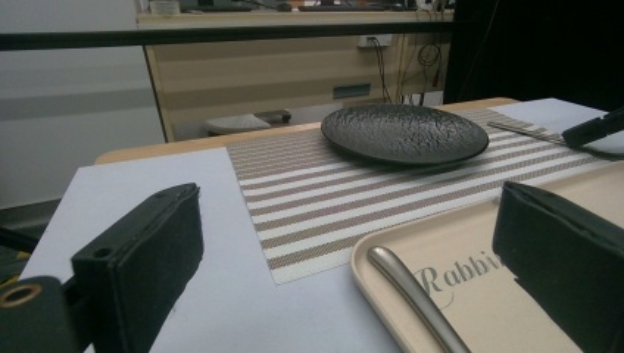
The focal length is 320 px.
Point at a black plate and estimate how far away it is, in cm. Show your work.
Position in the image: (403, 134)
Opposite edges: (321, 126), (488, 142)
Size in pixels = sqrt((488 - 321)^2 + (142 - 126)^2) = 168 px
Real size ≈ 20.0 cm
Distance from the camera = focal length * real size / size in pixels = 320 * 20.0 / 168 = 38.1 cm
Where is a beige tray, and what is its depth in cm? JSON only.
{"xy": [440, 244], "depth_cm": 24.5}
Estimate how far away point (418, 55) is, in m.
1.668
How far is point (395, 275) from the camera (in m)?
0.211
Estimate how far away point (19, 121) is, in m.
1.127
